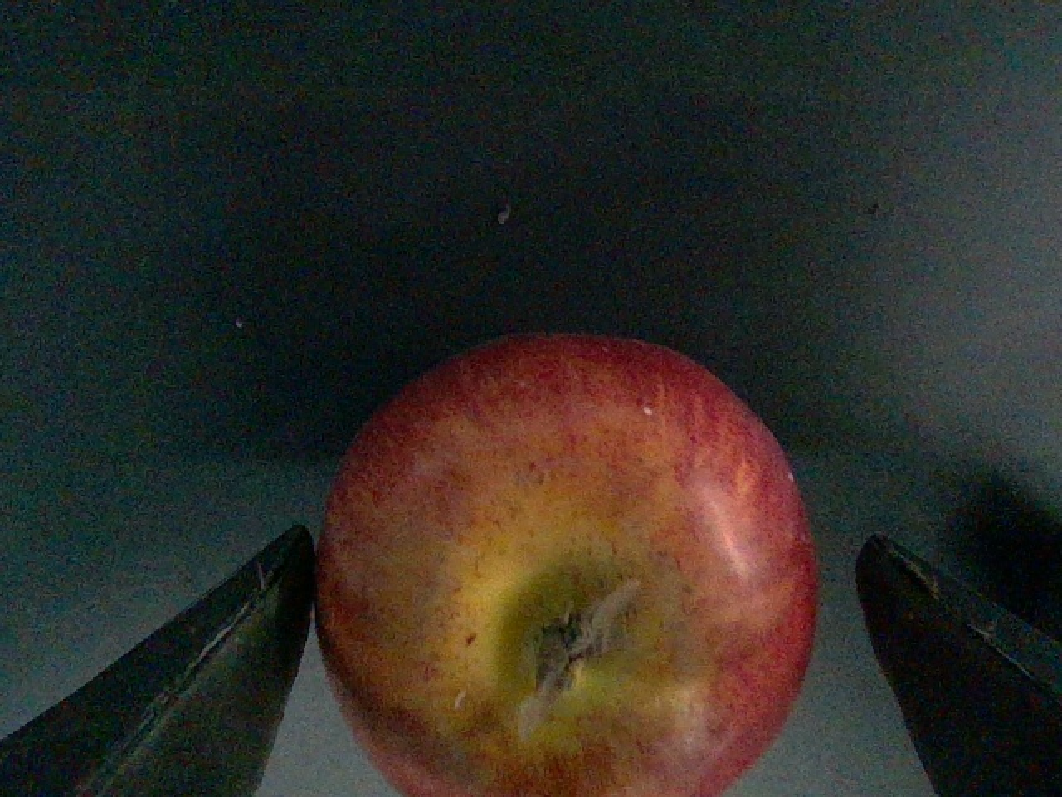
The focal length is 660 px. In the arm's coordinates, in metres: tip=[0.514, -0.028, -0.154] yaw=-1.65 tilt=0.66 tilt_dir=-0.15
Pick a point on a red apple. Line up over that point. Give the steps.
Red apple: pixel (563, 565)
Spot straight below the gripper: (583, 554)
Error right in the picture: about -0.006 m
Error up in the picture: about 0.002 m
Picture right, in the arm's axes = (cos(yaw), sin(yaw)) = (cos(-1.65), sin(-1.65)) = (-0.079, -0.997)
Picture up, in the arm's axes = (-sin(yaw), cos(yaw)) = (0.997, -0.079)
Move = error right * picture right + error up * picture up = -0.006 * (-0.079, -0.997) + 0.002 * (0.997, -0.079) = (0.002, 0.006) m
New position = tip + move = (0.514, -0.028) + (0.002, 0.006) = (0.516, -0.022) m
Length of the move = sqrt(0.002^2 + 0.006^2) = 0.006 m
Lined up before the move (within 0.02 m)? 0.006 < 0.02, so yes
